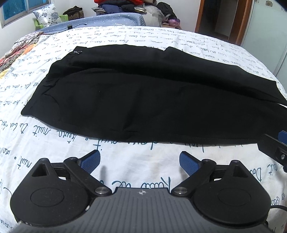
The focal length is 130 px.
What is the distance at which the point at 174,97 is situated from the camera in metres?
0.27

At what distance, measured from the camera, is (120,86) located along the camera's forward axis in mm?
289

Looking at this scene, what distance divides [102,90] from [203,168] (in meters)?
0.25

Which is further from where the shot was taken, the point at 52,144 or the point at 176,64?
the point at 176,64

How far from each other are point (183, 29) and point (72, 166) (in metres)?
2.77

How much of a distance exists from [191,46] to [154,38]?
0.546 feet

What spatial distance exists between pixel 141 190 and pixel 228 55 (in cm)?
68.5

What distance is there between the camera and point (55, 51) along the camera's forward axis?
446 millimetres

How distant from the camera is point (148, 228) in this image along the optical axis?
0.127 feet

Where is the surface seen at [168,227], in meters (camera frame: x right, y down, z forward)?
(0.010, 0.041, 0.039)

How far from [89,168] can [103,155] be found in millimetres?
83

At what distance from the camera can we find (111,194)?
2.39 inches

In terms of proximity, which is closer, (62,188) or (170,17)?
(62,188)

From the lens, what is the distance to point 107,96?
26.7cm

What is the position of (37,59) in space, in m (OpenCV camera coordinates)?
(-0.469, -0.278, 0.421)

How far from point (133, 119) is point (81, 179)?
0.551ft

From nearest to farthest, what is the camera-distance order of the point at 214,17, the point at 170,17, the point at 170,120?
the point at 170,120 → the point at 170,17 → the point at 214,17

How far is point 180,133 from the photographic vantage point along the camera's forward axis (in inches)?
8.61

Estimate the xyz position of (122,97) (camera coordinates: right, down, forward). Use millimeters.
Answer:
(-39, -47, 266)

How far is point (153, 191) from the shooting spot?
0.204 ft

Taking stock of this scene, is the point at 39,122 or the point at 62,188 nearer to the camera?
the point at 62,188

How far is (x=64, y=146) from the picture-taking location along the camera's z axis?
203 millimetres

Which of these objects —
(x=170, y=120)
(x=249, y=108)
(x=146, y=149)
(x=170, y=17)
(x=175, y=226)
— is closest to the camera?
(x=175, y=226)
